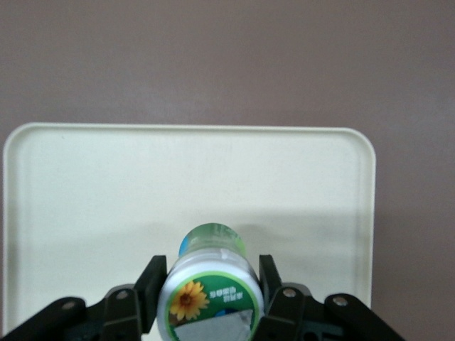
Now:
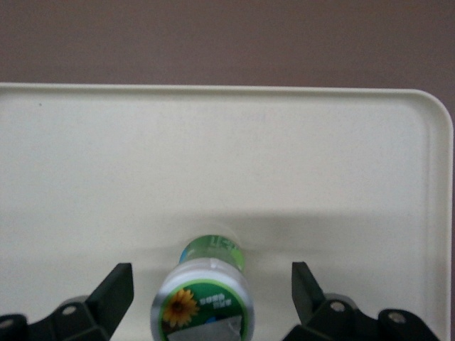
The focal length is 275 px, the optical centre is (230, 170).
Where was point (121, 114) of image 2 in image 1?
[123, 145]
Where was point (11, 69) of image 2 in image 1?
[41, 111]
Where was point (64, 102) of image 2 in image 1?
[80, 136]
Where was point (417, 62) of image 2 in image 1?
[352, 105]
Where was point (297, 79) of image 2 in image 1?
[257, 118]
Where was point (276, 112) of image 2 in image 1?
[240, 144]
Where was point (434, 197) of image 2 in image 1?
[362, 210]
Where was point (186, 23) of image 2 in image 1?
[172, 75]
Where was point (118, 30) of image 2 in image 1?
[120, 80]
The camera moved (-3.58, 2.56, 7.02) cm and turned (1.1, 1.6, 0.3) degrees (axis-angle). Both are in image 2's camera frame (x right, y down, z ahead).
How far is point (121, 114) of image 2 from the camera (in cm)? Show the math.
Match in image 1: (123, 145)
Lens distortion: small
Corrected for the turn = (123, 145) rotated by (-1.1, -1.6, -0.3) degrees = (114, 151)
Shift in y = 151 − 114 = 37 px
Pixels from centre = 151 − 170 = -19 px
Depth = (focal length × move down − pixels from centre × move ahead) ÷ shift = (275 × 2.56 − (-19) × 7.02) ÷ 37 = (704 − (-133.38)) ÷ 37 = 837.38 ÷ 37 = 22.6 cm
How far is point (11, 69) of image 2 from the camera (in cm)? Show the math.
Match in image 1: (41, 111)
Lens distortion: small
Corrected for the turn = (41, 111) rotated by (-1.1, -1.6, -0.3) degrees = (30, 116)
Shift in y = 116 − 69 = 47 px
Pixels from centre = 116 − 170 = -54 px
Depth = (focal length × move down − pixels from centre × move ahead) ÷ shift = (275 × 2.56 − (-54) × 7.02) ÷ 47 = (704 − (-379.08)) ÷ 47 = 1083.08 ÷ 47 = 23.0 cm
